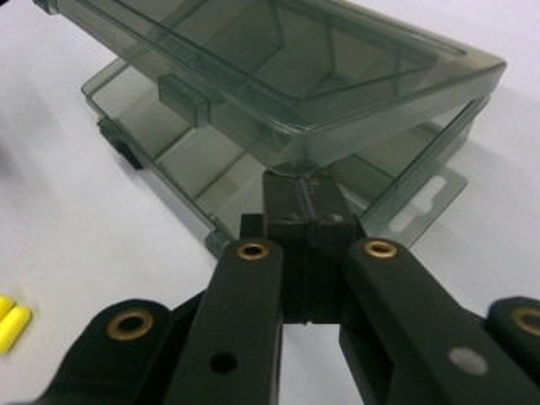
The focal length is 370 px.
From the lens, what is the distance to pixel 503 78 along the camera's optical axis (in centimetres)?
20.9

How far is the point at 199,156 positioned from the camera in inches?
9.14

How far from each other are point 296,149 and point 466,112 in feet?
0.34

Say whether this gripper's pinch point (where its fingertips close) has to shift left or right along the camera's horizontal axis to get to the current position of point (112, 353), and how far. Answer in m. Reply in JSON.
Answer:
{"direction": "left", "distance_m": 0.031}

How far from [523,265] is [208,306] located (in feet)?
0.52

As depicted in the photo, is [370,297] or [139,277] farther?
[139,277]

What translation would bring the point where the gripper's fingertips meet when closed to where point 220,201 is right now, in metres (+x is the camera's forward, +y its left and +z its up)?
(0.102, 0.037, 0.007)

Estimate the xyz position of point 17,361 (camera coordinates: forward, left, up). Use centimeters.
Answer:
(19.8, 13.8, -8.7)

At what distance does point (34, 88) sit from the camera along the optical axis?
325 millimetres

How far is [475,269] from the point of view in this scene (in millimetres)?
164

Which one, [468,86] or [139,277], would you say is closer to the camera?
[468,86]

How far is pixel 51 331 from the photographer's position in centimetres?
20.2

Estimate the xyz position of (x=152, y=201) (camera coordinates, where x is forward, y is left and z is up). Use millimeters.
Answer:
(228, 73, 1)

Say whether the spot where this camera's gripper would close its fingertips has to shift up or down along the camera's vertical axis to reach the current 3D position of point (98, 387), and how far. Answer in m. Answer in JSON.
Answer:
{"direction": "down", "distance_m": 0.018}

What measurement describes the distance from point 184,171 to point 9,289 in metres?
0.13

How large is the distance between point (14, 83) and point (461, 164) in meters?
0.38

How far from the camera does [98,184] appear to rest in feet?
0.81

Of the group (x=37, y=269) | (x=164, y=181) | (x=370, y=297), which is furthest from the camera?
(x=37, y=269)

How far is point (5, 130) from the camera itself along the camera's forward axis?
0.30m

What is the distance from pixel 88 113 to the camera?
28.8cm

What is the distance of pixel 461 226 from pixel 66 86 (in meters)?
0.32

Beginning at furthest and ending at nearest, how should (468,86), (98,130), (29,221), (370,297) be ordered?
(98,130) → (29,221) → (468,86) → (370,297)

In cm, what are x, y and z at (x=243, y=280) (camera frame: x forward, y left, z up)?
(6.6, 0.5, -1.4)

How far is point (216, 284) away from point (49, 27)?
42.5 centimetres

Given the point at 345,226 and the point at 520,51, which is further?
the point at 520,51

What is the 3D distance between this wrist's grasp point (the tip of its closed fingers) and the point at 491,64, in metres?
0.12

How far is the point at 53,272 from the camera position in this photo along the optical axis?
221 millimetres
